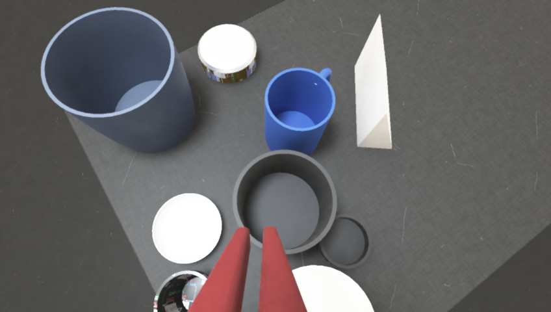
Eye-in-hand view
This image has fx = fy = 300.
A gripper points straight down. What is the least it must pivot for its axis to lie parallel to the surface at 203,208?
around 90°

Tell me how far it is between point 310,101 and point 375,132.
around 3.6 in

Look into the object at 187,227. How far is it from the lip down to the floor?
around 0.5 in

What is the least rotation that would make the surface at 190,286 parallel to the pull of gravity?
around 89°

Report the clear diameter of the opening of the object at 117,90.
around 4.9 in

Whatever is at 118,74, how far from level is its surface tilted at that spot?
around 85°

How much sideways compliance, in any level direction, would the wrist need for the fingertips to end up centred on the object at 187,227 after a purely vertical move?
around 3.7 in

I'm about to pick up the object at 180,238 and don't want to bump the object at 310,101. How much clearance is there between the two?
around 4.2 in

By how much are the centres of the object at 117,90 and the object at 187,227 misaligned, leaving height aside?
around 6.7 in

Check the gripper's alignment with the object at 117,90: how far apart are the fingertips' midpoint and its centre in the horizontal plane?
around 9.4 in

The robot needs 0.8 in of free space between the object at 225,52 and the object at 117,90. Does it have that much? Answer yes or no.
yes

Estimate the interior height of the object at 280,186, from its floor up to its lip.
around 3.2 in

